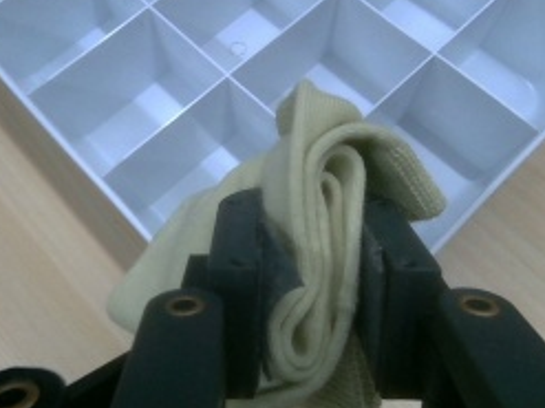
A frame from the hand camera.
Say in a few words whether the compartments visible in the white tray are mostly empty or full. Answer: Mostly empty
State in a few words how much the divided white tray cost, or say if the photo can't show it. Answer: Can't tell from the photo
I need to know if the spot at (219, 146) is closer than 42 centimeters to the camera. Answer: Yes.
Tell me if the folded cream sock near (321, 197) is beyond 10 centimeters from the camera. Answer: No.
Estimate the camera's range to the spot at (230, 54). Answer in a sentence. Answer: I'd estimate 29.5 centimeters.
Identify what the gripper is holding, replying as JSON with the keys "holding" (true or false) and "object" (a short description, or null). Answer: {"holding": true, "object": "folded cream fabric item, likely a sock"}
